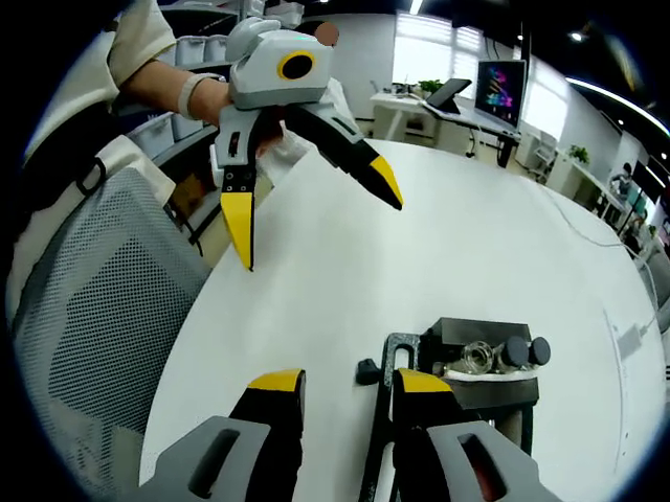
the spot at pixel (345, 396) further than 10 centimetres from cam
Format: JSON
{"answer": true}
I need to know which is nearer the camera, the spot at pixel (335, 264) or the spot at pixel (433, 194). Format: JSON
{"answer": "spot at pixel (335, 264)"}
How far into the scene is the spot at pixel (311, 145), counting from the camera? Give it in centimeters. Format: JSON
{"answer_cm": 67.1}
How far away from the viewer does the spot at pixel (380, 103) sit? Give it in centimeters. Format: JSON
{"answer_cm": 152.7}
